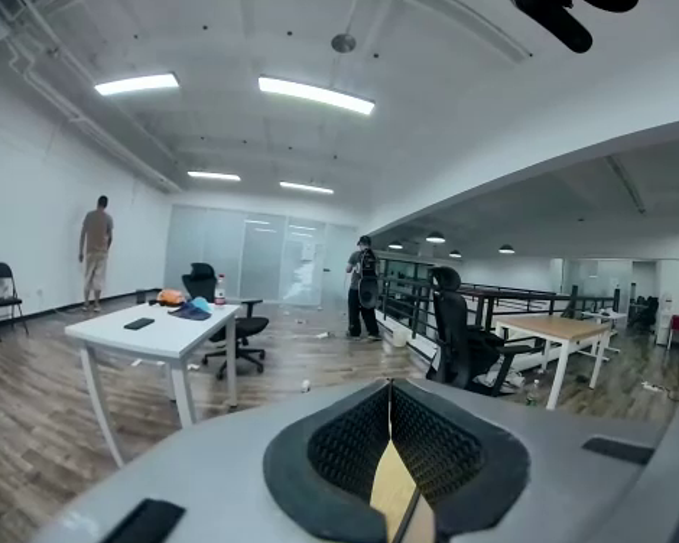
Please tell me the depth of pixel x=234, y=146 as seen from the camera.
approx. 16 ft

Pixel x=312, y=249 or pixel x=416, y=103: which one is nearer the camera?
pixel x=416, y=103

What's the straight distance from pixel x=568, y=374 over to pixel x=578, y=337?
approx. 5 ft

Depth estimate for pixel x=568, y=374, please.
approx. 6 ft

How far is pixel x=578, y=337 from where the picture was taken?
approx. 3 ft

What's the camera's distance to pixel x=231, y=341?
approx. 5 ft

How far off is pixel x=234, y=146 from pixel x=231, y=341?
approx. 17 ft

